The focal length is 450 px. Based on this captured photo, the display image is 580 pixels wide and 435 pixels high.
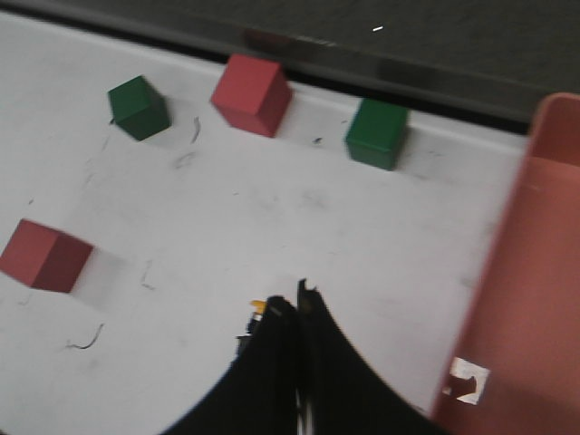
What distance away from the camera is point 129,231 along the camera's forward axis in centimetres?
53.1

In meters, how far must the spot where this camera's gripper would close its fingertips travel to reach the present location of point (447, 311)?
0.34

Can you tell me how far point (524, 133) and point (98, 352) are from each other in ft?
1.64

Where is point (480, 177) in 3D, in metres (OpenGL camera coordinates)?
(0.189, 0.029, -0.440)

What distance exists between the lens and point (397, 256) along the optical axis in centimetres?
44.0

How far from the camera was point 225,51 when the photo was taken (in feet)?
1.74

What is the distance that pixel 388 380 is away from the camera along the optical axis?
1.346 feet

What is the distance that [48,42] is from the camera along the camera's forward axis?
0.66m

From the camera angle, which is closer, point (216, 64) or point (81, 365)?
point (81, 365)

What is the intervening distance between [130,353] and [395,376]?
279 millimetres

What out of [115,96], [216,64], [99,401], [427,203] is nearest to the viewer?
[427,203]

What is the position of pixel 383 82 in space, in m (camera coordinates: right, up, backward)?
(0.096, 0.123, -0.444)

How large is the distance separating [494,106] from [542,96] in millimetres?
47

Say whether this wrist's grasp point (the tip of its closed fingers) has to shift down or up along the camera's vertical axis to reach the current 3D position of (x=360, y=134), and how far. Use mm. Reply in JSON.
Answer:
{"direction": "up", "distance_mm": 102}

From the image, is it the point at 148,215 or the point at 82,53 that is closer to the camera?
the point at 148,215

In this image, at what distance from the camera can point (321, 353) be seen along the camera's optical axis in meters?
0.08

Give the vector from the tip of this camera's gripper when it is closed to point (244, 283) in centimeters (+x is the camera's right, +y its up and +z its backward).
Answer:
(-4.9, -4.9, -35.9)

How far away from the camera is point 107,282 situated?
1.698ft

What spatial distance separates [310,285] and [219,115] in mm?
236

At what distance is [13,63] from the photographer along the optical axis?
667mm

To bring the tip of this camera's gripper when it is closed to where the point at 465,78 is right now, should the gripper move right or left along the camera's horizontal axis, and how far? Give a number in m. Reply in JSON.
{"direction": "right", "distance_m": 0.148}

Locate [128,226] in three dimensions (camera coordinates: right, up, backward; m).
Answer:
(-0.189, -0.023, -0.533)

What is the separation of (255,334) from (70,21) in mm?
712

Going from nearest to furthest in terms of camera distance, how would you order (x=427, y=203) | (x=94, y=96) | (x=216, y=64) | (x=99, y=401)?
(x=427, y=203) → (x=99, y=401) → (x=216, y=64) → (x=94, y=96)

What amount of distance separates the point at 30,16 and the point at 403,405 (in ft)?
2.65

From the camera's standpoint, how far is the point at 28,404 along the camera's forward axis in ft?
1.64

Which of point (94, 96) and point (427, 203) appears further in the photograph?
point (94, 96)
